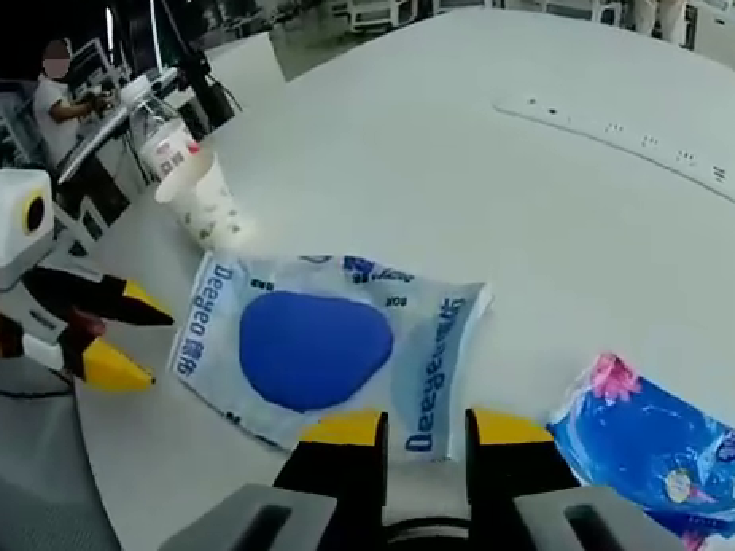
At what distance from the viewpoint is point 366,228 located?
258mm

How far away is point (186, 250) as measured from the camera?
0.323m

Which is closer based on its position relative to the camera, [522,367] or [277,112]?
[522,367]

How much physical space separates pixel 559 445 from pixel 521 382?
5.2 cm

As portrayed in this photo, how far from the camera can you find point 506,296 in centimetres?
18.8

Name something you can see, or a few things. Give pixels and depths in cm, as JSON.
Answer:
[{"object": "worktop", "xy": [528, 207], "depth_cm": 22.3}, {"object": "pouch", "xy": [325, 351], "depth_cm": 19.3}, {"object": "cup", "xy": [207, 207], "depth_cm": 24.6}]

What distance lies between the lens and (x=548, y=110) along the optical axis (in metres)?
0.294

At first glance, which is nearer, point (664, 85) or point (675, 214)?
point (675, 214)

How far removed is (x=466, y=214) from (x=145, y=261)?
360 millimetres

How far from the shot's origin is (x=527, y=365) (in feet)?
0.527

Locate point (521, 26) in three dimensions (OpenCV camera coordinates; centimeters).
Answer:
(31.0, -54.0, 52.3)

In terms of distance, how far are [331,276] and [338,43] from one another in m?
4.129

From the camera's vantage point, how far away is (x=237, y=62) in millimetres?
1512

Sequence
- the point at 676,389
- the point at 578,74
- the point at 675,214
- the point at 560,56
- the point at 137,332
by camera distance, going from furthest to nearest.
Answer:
the point at 560,56 → the point at 578,74 → the point at 137,332 → the point at 675,214 → the point at 676,389

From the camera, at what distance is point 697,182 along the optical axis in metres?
0.181

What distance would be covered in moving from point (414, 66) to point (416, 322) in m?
0.453

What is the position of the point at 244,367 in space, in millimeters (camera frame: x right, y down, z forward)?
(-82, 59, 205)

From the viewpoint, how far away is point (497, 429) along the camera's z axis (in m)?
0.083
